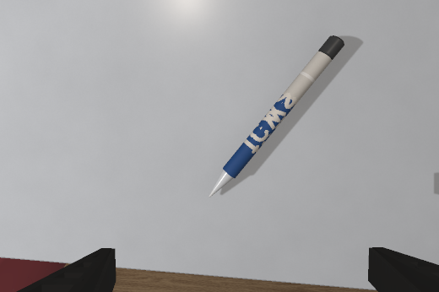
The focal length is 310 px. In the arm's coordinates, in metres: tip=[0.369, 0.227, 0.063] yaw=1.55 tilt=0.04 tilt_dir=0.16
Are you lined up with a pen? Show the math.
Pen: pixel (279, 110)
Spot straight below the gripper: (211, 166)
Error right in the image ≈ 0.039 m
Error up in the image ≈ 0.036 m
Image right, in the arm's axes = (cos(yaw), sin(yaw)) = (cos(1.55), sin(1.55)) = (0.021, 1.000)
Image up, in the arm's axes = (-sin(yaw), cos(yaw)) = (-1.000, 0.021)
Move = error right × image right + error up × image up = 0.039 × (0.021, 1.000) + 0.036 × (-1.000, 0.021) = (-0.035, 0.040) m
New position = tip + move = (0.369, 0.227) + (-0.035, 0.040) = (0.334, 0.267) m
Length of the move = √((-0.035)² + 0.040²) = 0.053 m
Lined up (within 0.02 m)? 0.053 ≥ 0.02, so no
